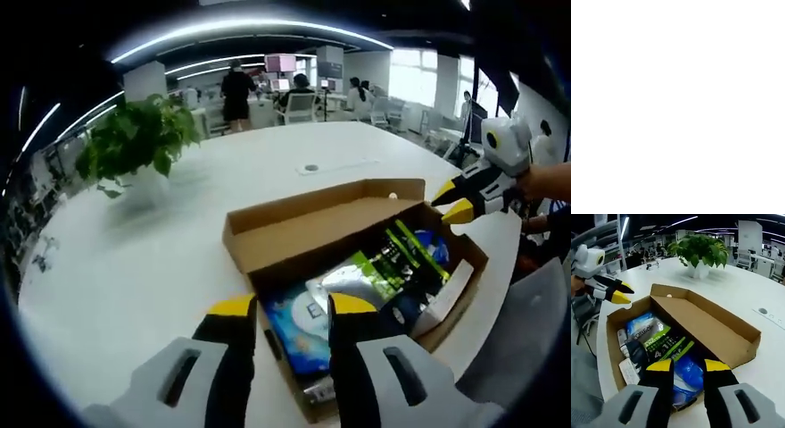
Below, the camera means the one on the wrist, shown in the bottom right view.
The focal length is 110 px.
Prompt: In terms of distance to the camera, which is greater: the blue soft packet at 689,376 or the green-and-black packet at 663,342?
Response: The green-and-black packet

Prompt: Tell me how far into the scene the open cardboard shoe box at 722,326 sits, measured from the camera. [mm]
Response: About 271 millimeters

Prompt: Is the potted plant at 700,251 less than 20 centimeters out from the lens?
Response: No

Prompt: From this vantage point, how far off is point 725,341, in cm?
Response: About 19.6 centimeters

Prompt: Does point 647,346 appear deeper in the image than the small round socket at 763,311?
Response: No

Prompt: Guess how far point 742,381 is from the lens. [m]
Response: About 0.170 meters

